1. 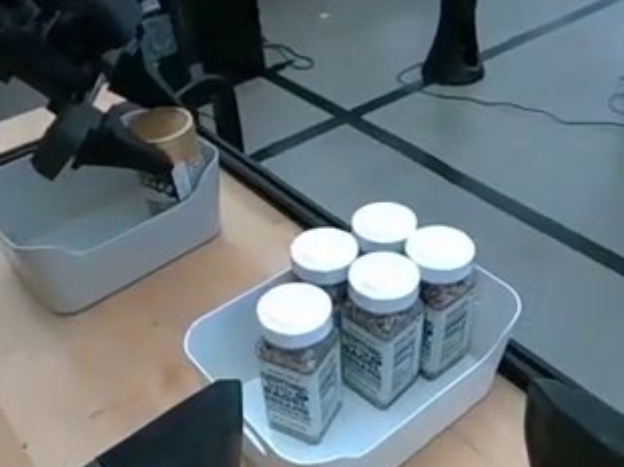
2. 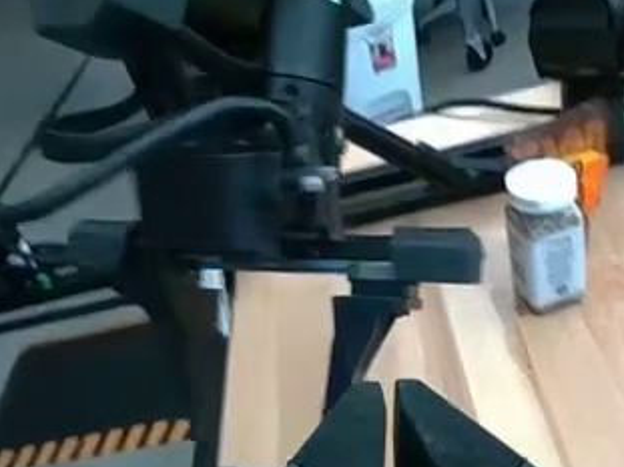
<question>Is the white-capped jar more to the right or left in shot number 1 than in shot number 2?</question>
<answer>Left.</answer>
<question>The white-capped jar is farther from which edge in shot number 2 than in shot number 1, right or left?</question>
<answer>Left.</answer>
